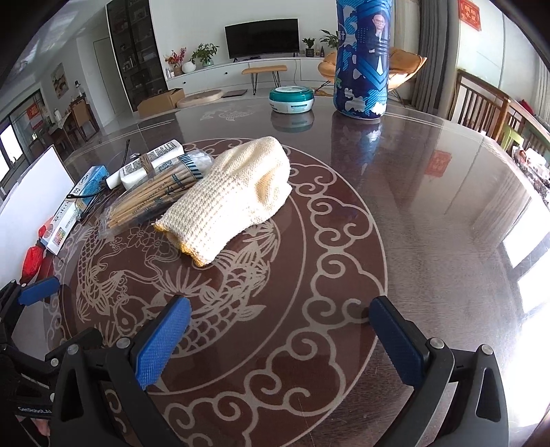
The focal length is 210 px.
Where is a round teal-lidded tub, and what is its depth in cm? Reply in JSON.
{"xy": [292, 98], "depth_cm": 27.0}
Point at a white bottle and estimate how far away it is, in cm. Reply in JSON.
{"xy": [144, 168], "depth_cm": 20.0}
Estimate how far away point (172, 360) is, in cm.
10.0
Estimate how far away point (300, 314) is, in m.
0.116
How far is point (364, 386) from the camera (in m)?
0.086
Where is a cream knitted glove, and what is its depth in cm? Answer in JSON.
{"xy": [230, 199], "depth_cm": 13.1}
